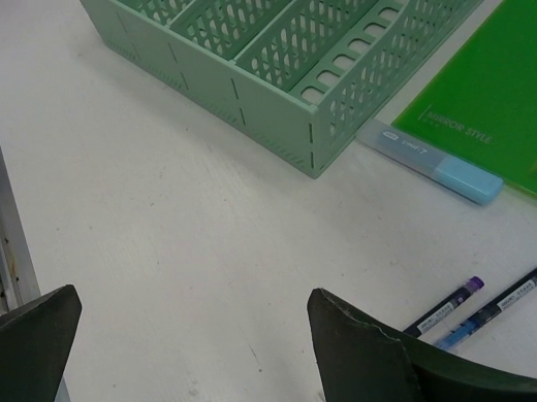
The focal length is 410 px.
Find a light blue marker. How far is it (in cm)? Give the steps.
Pixel: (432, 159)
Edges: (362, 128), (496, 195)
Size in pixels = √((496 - 362)² + (195 - 128)²) = 150 px
Real size ≈ 11.6 cm
Depth = focal length · real size / size in pixels = 410 · 11.6 / 150 = 31.7 cm
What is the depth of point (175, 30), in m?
0.354
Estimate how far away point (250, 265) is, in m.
0.343
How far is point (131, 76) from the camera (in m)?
0.464
